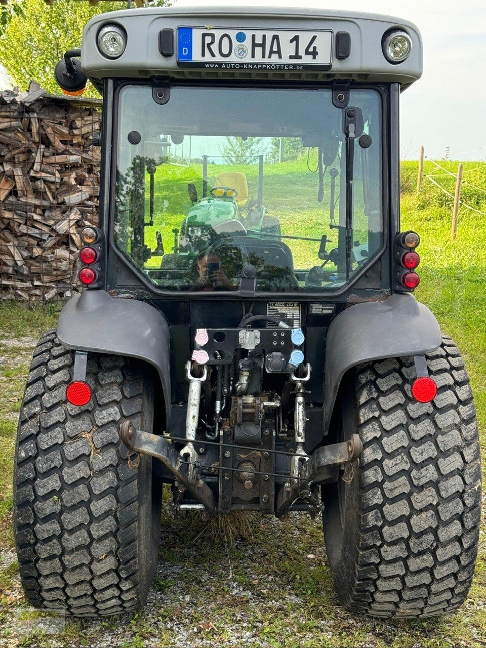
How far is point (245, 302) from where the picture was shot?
3225 mm

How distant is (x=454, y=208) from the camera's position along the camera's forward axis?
14.4 m

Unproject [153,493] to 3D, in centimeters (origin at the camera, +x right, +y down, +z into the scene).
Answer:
(-42, 79, 345)

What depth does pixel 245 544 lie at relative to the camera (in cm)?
388

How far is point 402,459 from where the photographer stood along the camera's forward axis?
2826 mm

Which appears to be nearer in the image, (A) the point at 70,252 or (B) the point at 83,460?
(B) the point at 83,460

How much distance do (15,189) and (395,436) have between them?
770 centimetres

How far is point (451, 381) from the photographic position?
2.98 m

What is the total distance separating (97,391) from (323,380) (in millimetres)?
1021

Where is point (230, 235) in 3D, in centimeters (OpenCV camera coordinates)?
(-5, -39, 321)

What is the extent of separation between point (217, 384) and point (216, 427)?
0.62ft

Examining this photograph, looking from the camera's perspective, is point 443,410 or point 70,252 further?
point 70,252

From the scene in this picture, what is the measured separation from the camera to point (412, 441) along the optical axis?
2.85m

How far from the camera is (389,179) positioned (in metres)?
3.21

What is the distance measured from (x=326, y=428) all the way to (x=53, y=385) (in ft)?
3.82

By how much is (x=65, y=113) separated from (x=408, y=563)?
7.93 meters

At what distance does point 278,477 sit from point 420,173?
52.3 ft

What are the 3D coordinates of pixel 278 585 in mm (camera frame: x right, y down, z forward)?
(166, 1233, 3469)

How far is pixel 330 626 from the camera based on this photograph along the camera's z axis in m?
3.11

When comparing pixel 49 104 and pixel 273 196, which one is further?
pixel 49 104

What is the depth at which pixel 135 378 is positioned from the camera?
297cm
